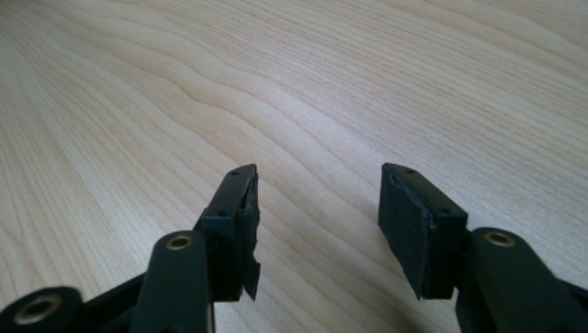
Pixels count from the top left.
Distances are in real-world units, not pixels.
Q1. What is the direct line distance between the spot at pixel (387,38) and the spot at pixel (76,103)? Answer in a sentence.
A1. The distance of the spot at pixel (387,38) from the spot at pixel (76,103) is about 18.4 centimeters.

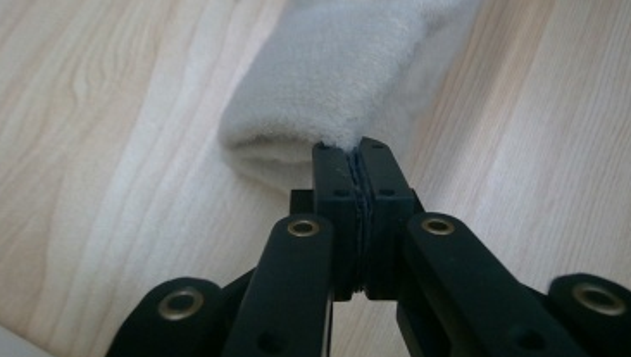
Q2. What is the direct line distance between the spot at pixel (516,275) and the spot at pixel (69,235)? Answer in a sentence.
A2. The distance of the spot at pixel (516,275) from the spot at pixel (69,235) is about 19.5 centimeters.

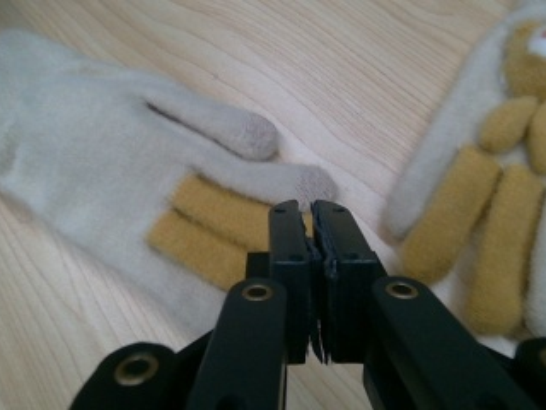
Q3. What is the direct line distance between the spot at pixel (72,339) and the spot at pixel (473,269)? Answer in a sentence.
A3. The distance of the spot at pixel (72,339) from the spot at pixel (473,269) is about 16.2 centimeters.

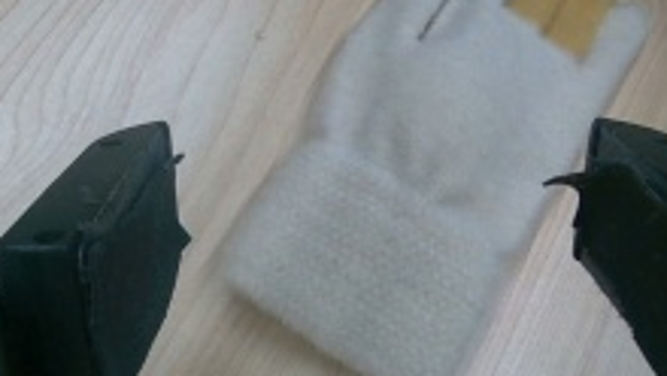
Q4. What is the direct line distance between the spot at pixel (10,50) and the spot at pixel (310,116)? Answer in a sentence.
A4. The distance of the spot at pixel (10,50) from the spot at pixel (310,116) is about 10.2 centimeters.

